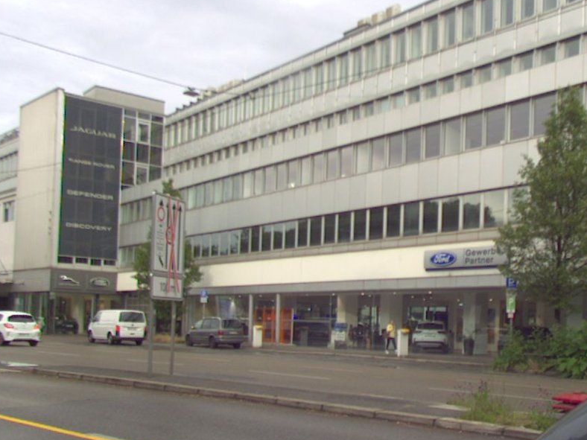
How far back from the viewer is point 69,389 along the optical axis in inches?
565

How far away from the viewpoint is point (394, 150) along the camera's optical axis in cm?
4021

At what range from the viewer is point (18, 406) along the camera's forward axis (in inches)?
468

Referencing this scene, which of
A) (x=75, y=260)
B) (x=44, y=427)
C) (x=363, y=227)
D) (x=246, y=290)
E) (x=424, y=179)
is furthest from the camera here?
(x=75, y=260)

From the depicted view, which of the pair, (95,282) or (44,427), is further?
(95,282)

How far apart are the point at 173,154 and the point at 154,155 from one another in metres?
1.90

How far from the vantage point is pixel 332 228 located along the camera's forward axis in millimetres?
43549

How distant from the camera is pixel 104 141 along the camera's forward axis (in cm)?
6360

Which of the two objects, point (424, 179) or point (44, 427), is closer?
point (44, 427)

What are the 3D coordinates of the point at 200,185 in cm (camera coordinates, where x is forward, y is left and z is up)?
(5263, 636, 226)

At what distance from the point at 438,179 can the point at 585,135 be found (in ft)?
30.5

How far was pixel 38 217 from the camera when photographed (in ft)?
204

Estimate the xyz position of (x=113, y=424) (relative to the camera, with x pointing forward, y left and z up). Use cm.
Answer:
(972, 235, -261)

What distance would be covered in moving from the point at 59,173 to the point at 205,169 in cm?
1535

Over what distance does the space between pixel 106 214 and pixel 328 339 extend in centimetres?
2572

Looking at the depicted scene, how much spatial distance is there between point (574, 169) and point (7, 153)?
5804cm

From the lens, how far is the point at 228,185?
172 feet

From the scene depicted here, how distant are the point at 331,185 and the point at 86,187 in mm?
28798

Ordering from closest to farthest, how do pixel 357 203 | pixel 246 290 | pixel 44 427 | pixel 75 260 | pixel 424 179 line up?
pixel 44 427 < pixel 424 179 < pixel 357 203 < pixel 246 290 < pixel 75 260

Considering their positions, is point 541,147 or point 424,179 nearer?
point 541,147

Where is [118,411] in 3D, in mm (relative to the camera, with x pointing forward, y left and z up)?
(11013, 2596, -2760)

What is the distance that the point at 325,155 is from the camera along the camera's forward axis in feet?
137

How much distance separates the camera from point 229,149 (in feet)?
188
